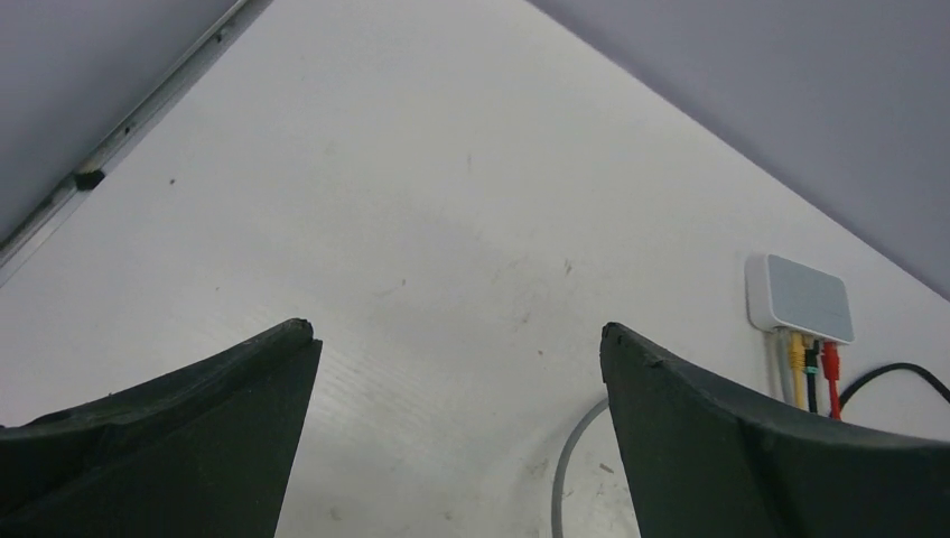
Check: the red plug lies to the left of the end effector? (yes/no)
No

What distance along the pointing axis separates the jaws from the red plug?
14.7cm more.

